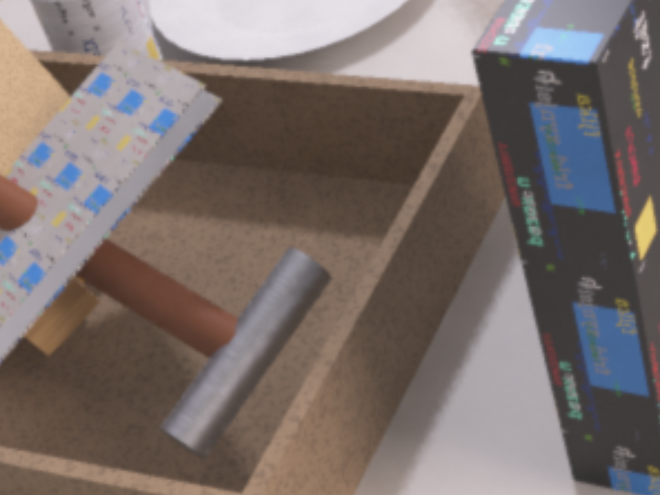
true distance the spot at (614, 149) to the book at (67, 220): 32.0 cm
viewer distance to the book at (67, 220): 88.8 cm
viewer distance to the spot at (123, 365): 97.7 cm
